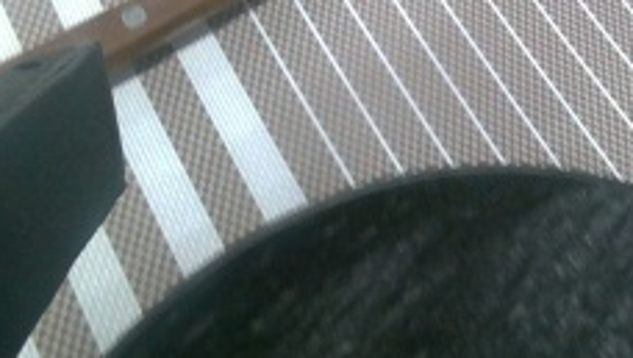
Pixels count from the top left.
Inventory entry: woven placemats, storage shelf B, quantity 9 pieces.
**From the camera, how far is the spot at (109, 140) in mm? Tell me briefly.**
Estimated at 89 millimetres.

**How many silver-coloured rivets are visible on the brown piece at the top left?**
One rivet

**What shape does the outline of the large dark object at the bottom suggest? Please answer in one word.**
Round

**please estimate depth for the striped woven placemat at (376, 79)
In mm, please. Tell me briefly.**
Roughly 162 millimetres.

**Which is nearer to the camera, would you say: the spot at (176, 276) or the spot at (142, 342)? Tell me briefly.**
The spot at (142, 342), it seems.

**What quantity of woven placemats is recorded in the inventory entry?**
The recorded quantity is 9 pieces.

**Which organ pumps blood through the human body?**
The heart

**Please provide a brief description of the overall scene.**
A woven surface with white stripes of differing widths lies beneath a large dark object with a curved edge. A brown, wood-like piece with a metal rivet crosses the upper left, and a dark angular part extends in from the left side.

